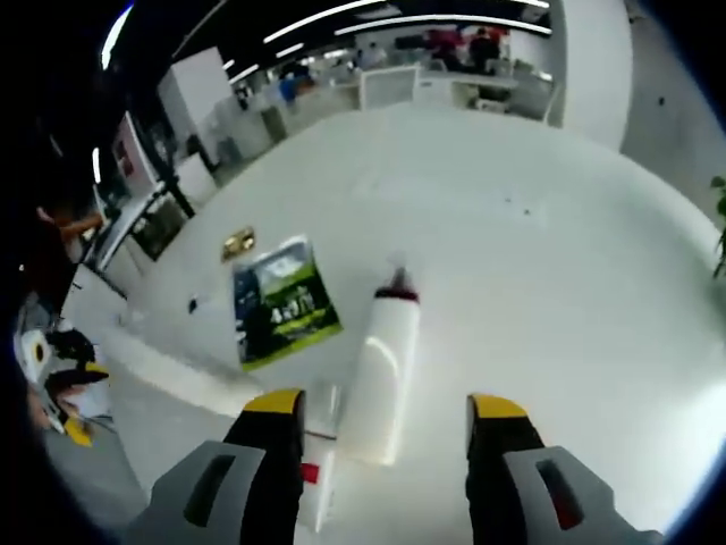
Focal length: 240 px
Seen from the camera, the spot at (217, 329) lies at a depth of 24.4 cm.
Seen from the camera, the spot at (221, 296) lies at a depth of 27.5 cm.
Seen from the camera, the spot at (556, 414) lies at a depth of 13.3 cm.
